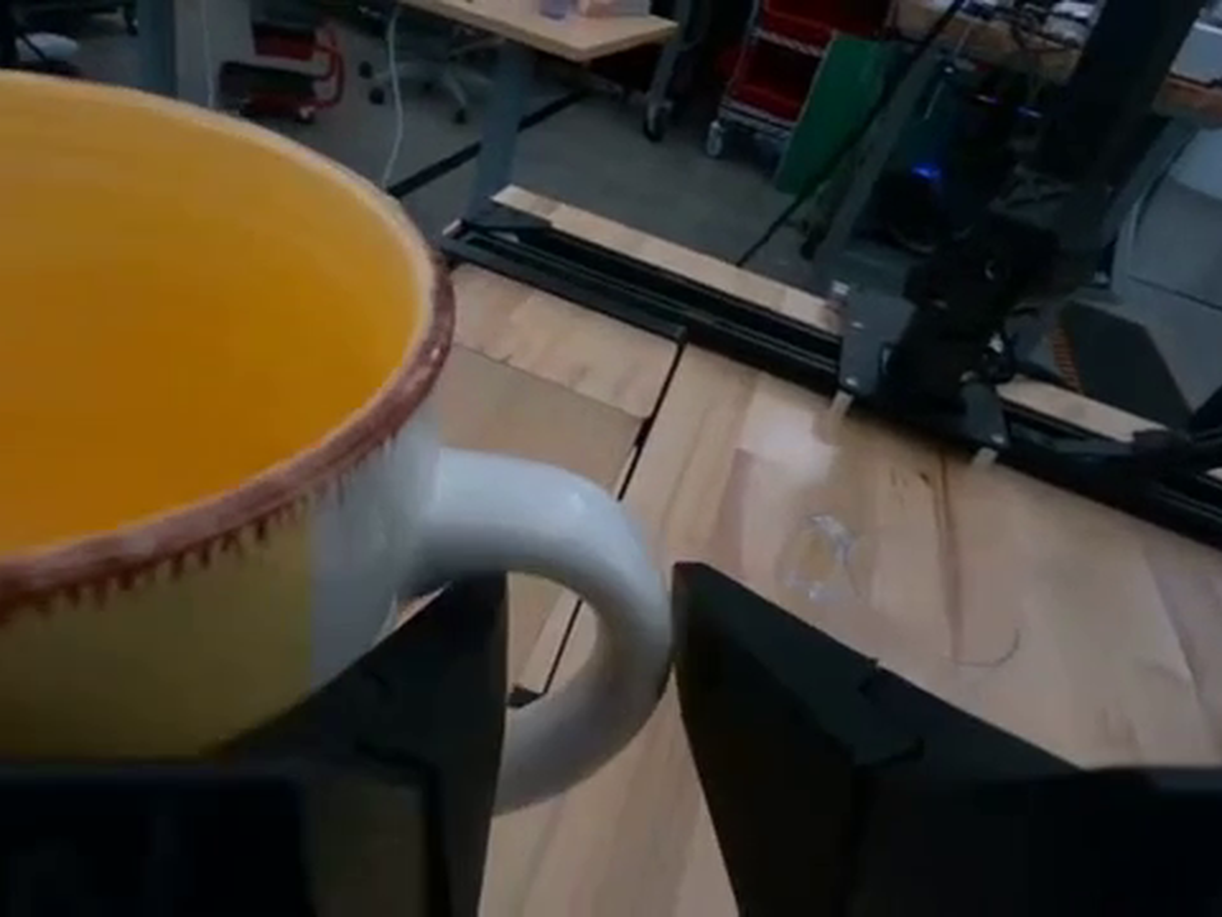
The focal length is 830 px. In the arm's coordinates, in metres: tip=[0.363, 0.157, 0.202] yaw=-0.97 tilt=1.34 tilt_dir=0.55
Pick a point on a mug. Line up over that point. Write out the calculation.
Mug: at (148, 383)
Spot straight below the gripper: below the picture
Offset right in the picture: about -0.070 m
Offset up in the picture: about 0.030 m
Picture right, in the arm's axes = (cos(yaw), sin(yaw)) = (cos(-0.97), sin(-0.97)) = (0.565, -0.825)
Picture up, in the arm's axes = (-sin(yaw), cos(yaw)) = (0.825, 0.565)
Move = offset right * picture right + offset up * picture up = -0.070 * (0.565, -0.825) + 0.030 * (0.825, 0.565) = (-0.015, 0.075) m
Goal = tip + move = (0.363, 0.157) + (-0.015, 0.075) = (0.348, 0.232) m
Distance to move = sqrt((-0.015)^2 + 0.075^2) = 0.076 m
Lined up to begin with (within 0.02 m)? 0.076 >= 0.02, so no
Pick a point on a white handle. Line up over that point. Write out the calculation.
White handle: at (520, 518)
Spot straight below the gripper: below the picture
Offset right in the picture: about -0.016 m
Offset up in the picture: about -0.012 m (measured in the arm's xy plane; from this camera angle, the point appears above the landing spot)
Picture right, in the arm's axes = (cos(yaw), sin(yaw)) = (cos(-0.97), sin(-0.97)) = (0.565, -0.825)
Picture up, in the arm's axes = (-sin(yaw), cos(yaw)) = (0.825, 0.565)
Move = offset right * picture right + offset up * picture up = -0.016 * (0.565, -0.825) + (-0.012) * (0.825, 0.565) = (-0.019, 0.006) m
Goal = tip + move = (0.363, 0.157) + (-0.019, 0.006) = (0.344, 0.163) m
Distance to move = sqrt((-0.019)^2 + 0.006^2) = 0.01992 m
Lined up to begin with (within 0.02 m)? 0.01992 < 0.02, so yes
